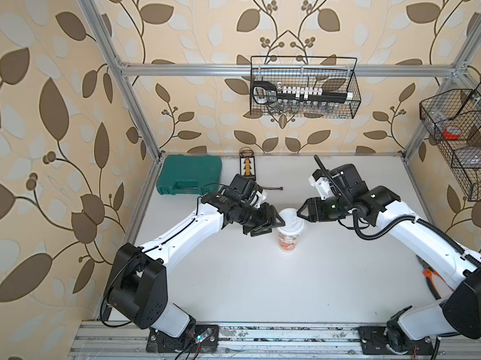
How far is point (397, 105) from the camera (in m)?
1.071
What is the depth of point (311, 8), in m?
0.807
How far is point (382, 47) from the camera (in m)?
0.894
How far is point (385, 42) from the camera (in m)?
0.883
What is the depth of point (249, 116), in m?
1.115
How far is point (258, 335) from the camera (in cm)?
76.6
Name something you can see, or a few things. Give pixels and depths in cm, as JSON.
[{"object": "white black connector strip", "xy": [291, 91], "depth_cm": 83.1}, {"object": "black handled scissors", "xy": [267, 86], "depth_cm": 81.8}, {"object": "red item in basket", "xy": [449, 135], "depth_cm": 83.4}, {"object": "clear plastic bag in basket", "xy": [469, 155], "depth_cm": 80.6}]
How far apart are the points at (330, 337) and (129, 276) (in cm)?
59.5
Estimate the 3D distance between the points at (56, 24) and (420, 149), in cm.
139.5
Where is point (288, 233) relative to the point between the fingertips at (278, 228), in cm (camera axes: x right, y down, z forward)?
3.0, 1.3, -1.3
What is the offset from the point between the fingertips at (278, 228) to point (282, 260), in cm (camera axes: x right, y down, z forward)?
2.0, 13.3, 10.6
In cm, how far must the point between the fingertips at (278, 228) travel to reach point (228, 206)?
25.7
